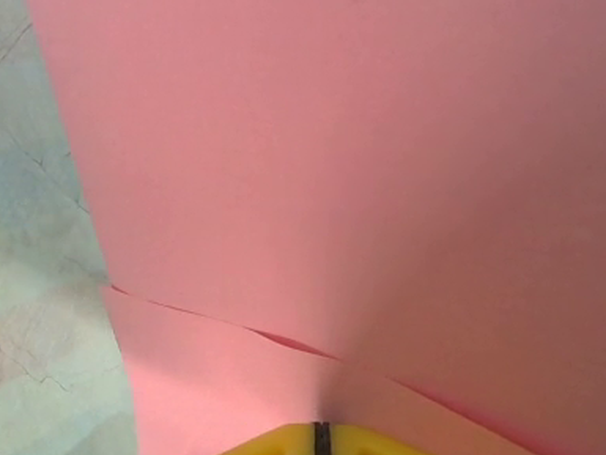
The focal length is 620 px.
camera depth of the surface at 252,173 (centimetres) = 9
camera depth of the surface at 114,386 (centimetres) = 15
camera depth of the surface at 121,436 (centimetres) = 16
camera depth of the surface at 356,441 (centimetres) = 8
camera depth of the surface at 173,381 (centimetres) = 13
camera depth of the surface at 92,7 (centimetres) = 10
